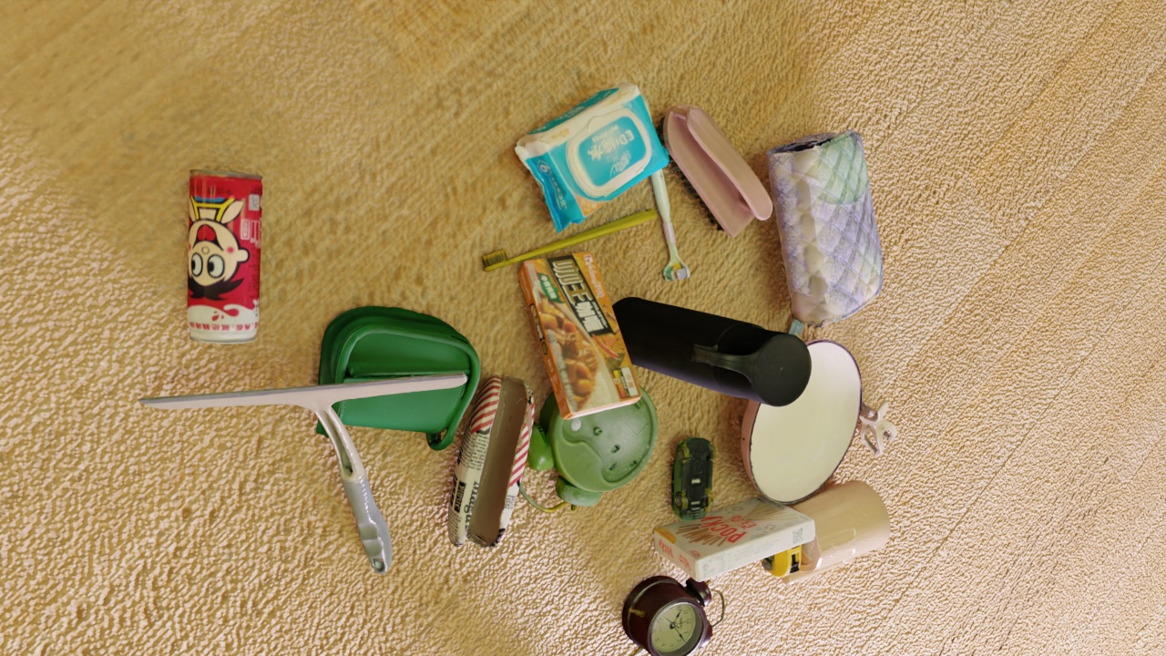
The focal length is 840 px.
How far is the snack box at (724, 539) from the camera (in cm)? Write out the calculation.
Edge pixels: (669, 560), (810, 516)
Actual span ≈ 16.1 cm
Span in pixels = √((810 - 669)² + (560 - 516)²) = 148 px
Depth = focal length · actual span / span in pixels = 840 · 16.1 / 148 = 91.4 cm
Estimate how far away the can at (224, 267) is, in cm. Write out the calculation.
Edge pixels: (226, 172), (221, 343)
Actual span ≈ 13.5 cm
Span in pixels = √((226 - 221)² + (343 - 172)²) = 171 px
Depth = focal length · actual span / span in pixels = 840 · 13.5 / 171 = 66.3 cm
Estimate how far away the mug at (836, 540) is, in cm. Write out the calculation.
Edge pixels: (782, 578), (889, 537)
Actual span ≈ 13.6 cm
Span in pixels = √((889 - 782)² + (578 - 537)²) = 115 px
Depth = focal length · actual span / span in pixels = 840 · 13.6 / 115 = 99.3 cm
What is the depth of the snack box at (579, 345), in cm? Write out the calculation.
Edge pixels: (554, 256), (603, 410)
Actual span ≈ 15.2 cm
Span in pixels = √((603 - 554)² + (410 - 256)²) = 162 px
Depth = focal length · actual span / span in pixels = 840 · 15.2 / 162 = 78.8 cm
